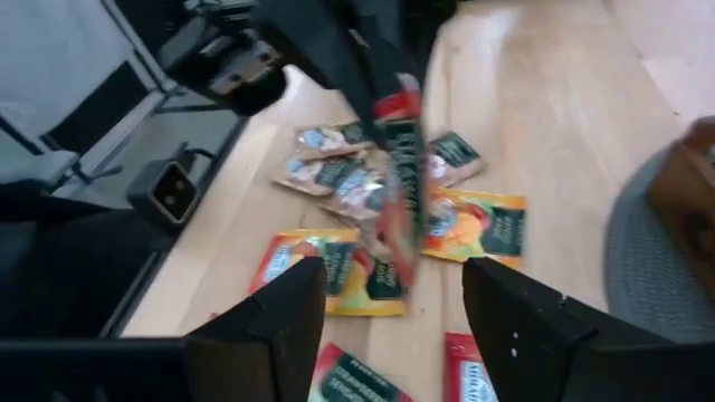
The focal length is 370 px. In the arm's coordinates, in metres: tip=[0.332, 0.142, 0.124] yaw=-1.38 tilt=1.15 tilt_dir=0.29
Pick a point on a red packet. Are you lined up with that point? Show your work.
Red packet: pixel (467, 384)
Spot straight below the gripper: (432, 397)
Offset right in the picture ≈ 0.020 m
Offset up in the picture ≈ 0.004 m
Picture right, in the arm's axes = (cos(yaw), sin(yaw)) = (cos(-1.38), sin(-1.38)) = (0.190, -0.982)
Picture up, in the arm's axes = (-sin(yaw), cos(yaw)) = (0.982, 0.190)
Move = offset right · picture right + offset up · picture up = 0.020 · (0.190, -0.982) + 0.004 · (0.982, 0.190) = (0.008, -0.019) m
Target = tip + move = (0.332, 0.142) + (0.008, -0.019) = (0.340, 0.123) m
Length of the move = √(0.008² + (-0.019)²) = 0.021 m
Lined up (within 0.02 m)? 0.021 ≥ 0.02, so no
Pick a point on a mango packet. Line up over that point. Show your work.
Mango packet: pixel (477, 219)
Spot straight below the gripper: (432, 397)
Offset right in the picture ≈ 0.049 m
Offset up in the picture ≈ 0.117 m
Picture right, in the arm's axes = (cos(yaw), sin(yaw)) = (cos(-1.38), sin(-1.38)) = (0.190, -0.982)
Picture up, in the arm's axes = (-sin(yaw), cos(yaw)) = (0.982, 0.190)
Move = offset right · picture right + offset up · picture up = 0.049 · (0.190, -0.982) + 0.117 · (0.982, 0.190) = (0.124, -0.026) m
Target = tip + move = (0.332, 0.142) + (0.124, -0.026) = (0.456, 0.116) m
Length of the move = √(0.124² + (-0.026)²) = 0.127 m
Lined up before the move (within 0.02 m)? 0.127 ≥ 0.02, so no
